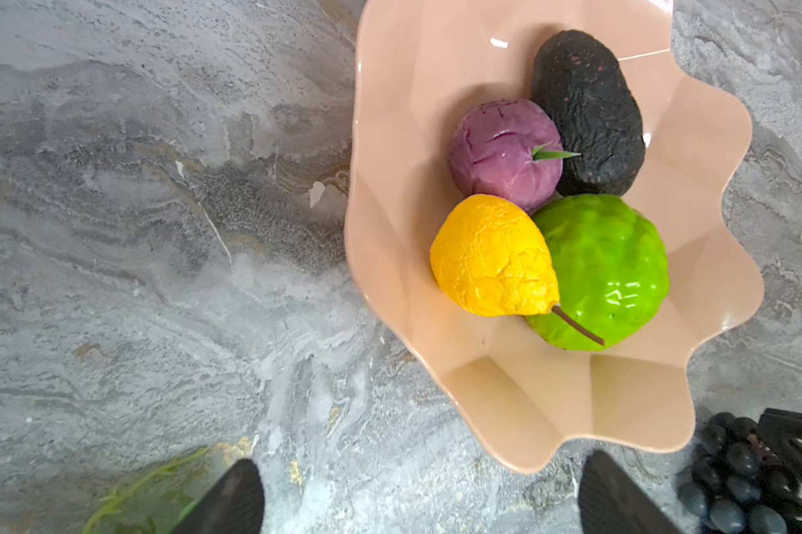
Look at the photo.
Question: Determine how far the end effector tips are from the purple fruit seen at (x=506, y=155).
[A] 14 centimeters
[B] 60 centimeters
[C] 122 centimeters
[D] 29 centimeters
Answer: A

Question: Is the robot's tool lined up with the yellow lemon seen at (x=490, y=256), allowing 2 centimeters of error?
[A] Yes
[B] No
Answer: B

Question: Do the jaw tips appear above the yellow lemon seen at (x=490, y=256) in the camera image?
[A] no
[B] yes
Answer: A

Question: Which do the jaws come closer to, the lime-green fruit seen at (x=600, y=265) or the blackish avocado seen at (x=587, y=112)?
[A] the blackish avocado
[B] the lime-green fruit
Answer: B

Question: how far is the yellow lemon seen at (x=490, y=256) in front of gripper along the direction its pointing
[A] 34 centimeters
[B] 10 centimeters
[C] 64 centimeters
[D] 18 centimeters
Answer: B

